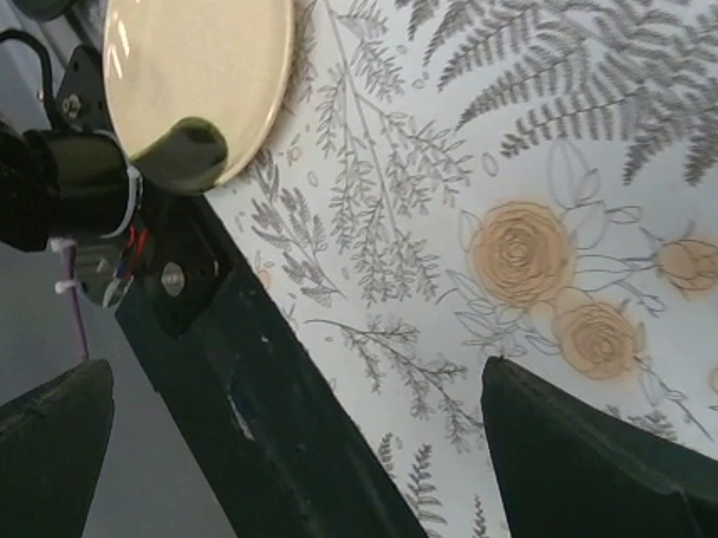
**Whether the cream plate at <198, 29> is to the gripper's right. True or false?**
false

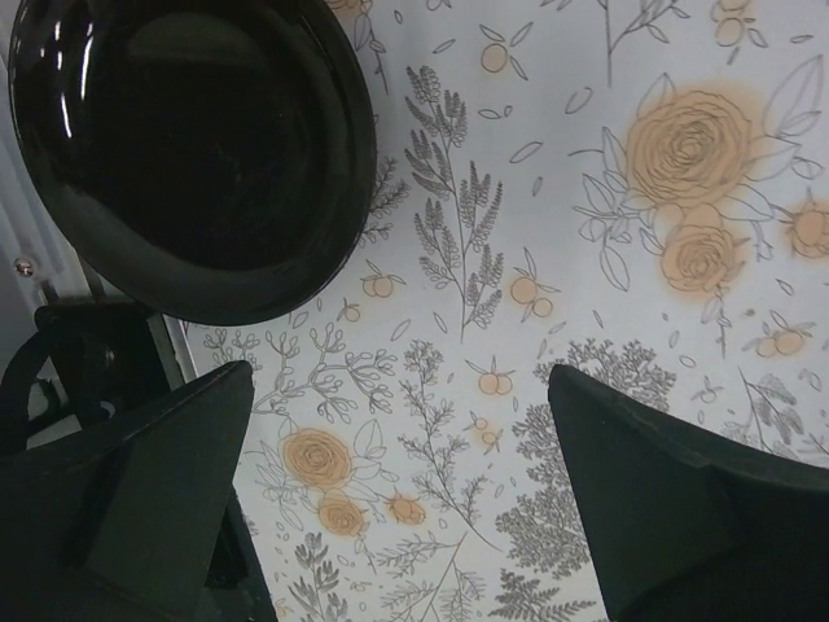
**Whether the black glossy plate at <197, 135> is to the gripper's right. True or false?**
false

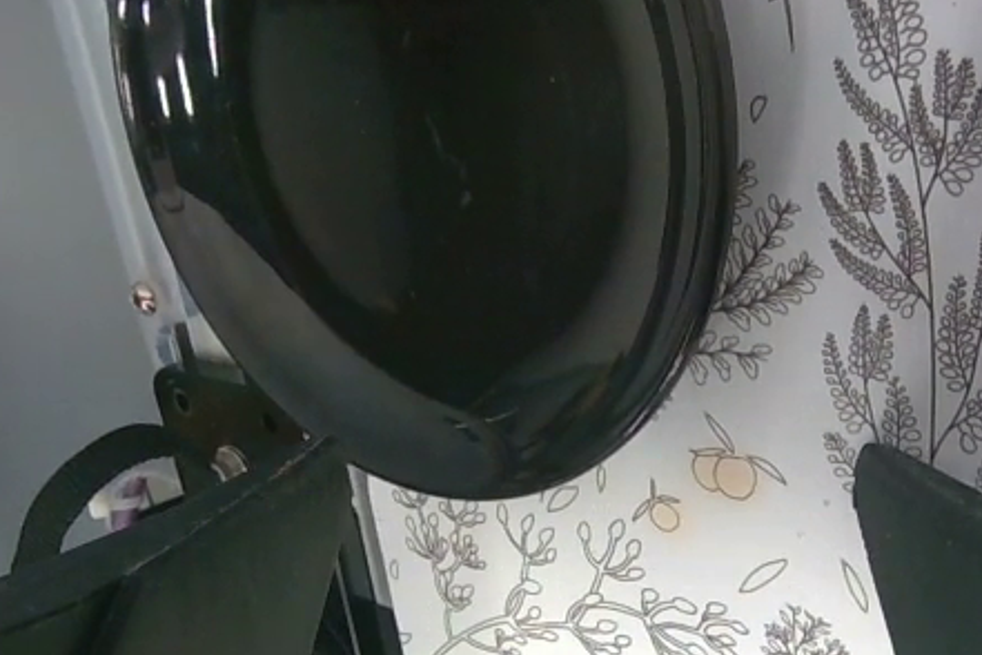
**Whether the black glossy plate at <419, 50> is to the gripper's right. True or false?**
false

